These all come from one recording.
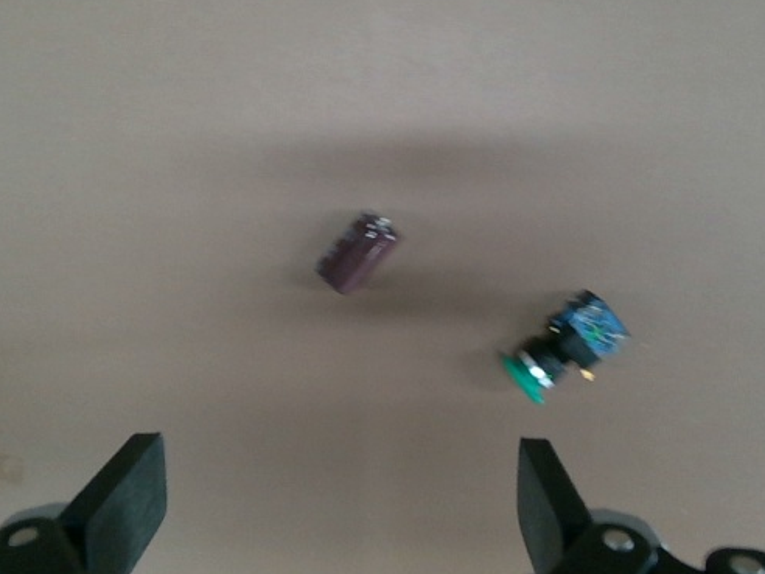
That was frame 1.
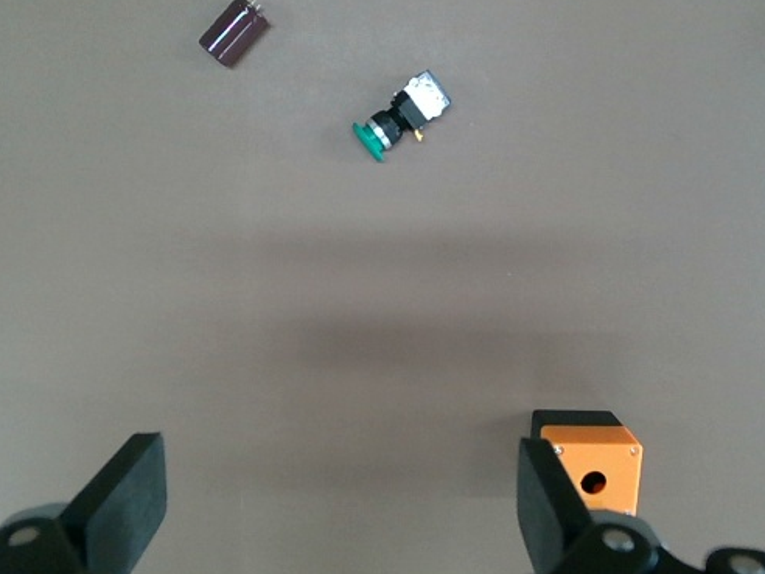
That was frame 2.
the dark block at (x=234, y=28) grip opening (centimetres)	3
